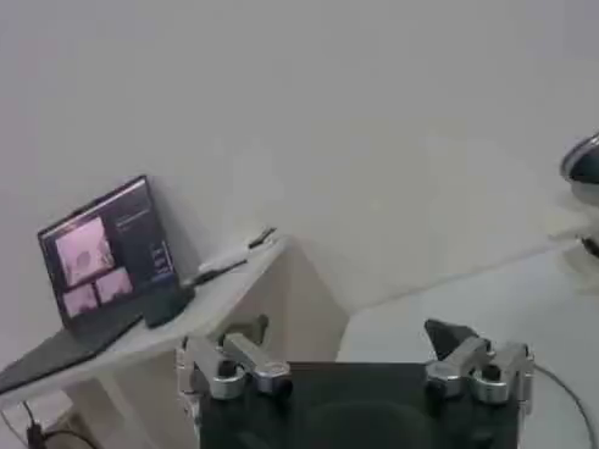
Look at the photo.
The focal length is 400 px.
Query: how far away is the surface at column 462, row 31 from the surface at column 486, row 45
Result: around 45 mm
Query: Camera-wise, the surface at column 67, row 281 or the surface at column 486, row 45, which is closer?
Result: the surface at column 486, row 45
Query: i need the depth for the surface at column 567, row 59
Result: around 599 mm
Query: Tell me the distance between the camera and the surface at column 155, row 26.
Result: around 810 mm
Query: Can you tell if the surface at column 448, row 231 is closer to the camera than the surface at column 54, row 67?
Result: yep
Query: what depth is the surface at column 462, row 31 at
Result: around 636 mm
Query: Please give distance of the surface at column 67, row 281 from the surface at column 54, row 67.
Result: around 490 mm
